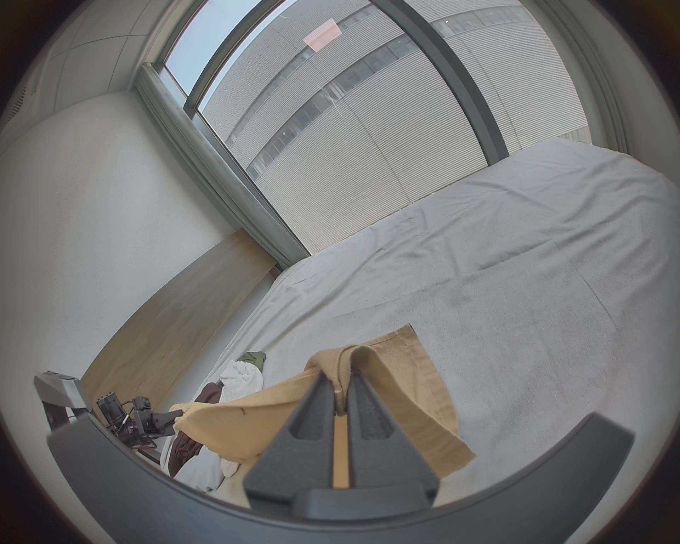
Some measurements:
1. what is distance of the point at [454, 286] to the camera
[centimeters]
33.0 centimeters
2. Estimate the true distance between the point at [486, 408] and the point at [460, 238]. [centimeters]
40.1 centimeters
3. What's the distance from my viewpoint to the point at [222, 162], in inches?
39.7 inches
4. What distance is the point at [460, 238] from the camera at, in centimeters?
42.5 centimeters
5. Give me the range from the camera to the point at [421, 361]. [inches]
10.2 inches
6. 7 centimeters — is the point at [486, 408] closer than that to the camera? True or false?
False
